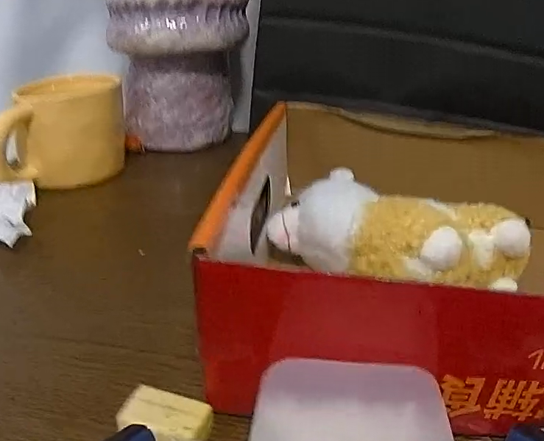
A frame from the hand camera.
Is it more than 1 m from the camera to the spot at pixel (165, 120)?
nope

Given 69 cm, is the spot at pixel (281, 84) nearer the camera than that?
yep

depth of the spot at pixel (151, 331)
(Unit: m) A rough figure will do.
0.26 m

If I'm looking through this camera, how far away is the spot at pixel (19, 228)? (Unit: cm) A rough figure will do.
34 cm

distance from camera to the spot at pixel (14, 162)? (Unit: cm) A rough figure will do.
44 cm

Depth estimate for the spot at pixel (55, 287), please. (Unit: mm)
297 mm

